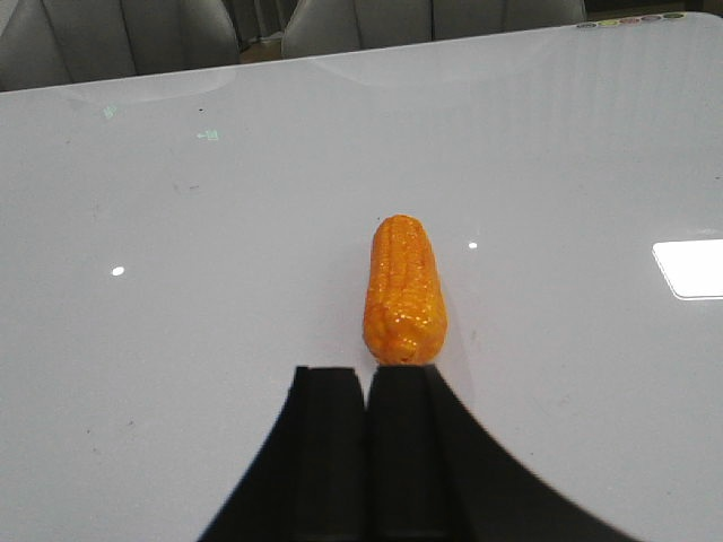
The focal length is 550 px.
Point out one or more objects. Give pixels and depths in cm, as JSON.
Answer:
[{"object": "corn", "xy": [403, 288], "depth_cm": 30.4}]

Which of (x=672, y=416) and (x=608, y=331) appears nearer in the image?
(x=672, y=416)

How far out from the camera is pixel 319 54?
90.7cm

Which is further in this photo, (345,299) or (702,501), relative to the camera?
(345,299)

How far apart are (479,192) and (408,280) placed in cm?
17.5

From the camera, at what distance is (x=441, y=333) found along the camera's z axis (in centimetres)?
29.4

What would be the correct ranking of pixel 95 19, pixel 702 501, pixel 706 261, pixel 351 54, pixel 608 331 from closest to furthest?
pixel 702 501 → pixel 608 331 → pixel 706 261 → pixel 351 54 → pixel 95 19

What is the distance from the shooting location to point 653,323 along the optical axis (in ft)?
1.036

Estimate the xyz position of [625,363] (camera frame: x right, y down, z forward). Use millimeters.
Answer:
(142, 56, 297)

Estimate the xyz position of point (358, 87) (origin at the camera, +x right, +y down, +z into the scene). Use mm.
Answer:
(1, -212, 693)

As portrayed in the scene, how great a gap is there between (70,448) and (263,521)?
0.912 feet

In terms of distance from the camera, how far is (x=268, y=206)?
48.7 cm

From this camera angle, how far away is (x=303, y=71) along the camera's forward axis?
77.3 centimetres

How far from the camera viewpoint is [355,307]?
14.28 inches

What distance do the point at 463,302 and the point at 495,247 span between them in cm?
6.1

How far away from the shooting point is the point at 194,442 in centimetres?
29.5

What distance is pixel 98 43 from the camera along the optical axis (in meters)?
1.103

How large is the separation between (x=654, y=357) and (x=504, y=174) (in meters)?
0.217
